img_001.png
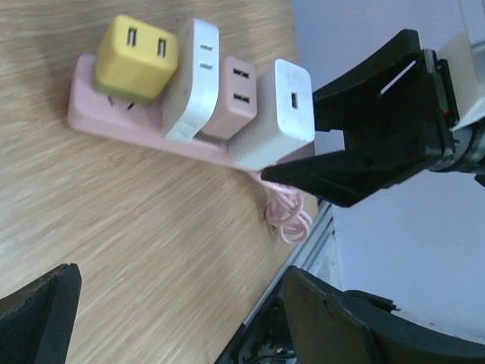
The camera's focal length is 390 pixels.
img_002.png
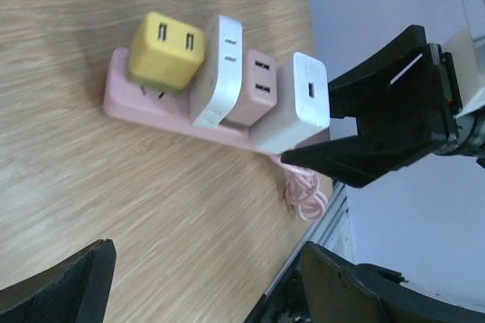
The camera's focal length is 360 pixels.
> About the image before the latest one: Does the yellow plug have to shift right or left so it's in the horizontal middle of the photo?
right
